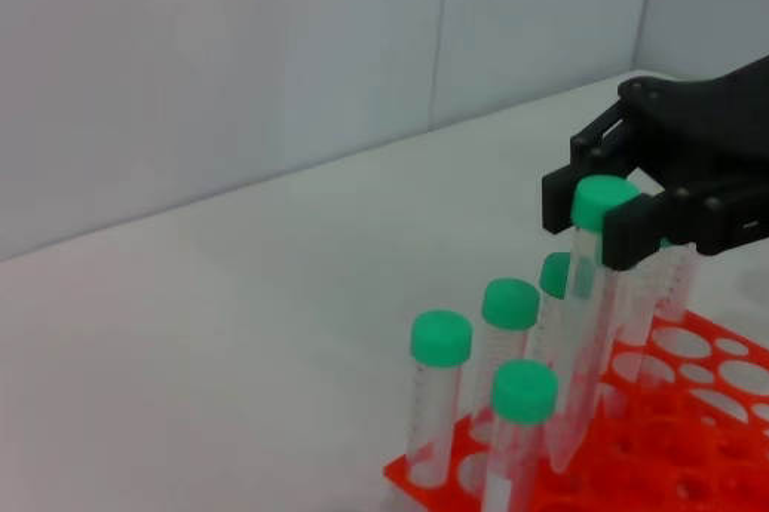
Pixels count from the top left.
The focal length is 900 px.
Q1. i wonder if the green cap at x=526, y=385 is wider than 50 millimetres
A1. no

Q2. What is the distance between the camera and the green cap at x=526, y=385? Reply in plain English.
A2. Estimated at 285 millimetres.

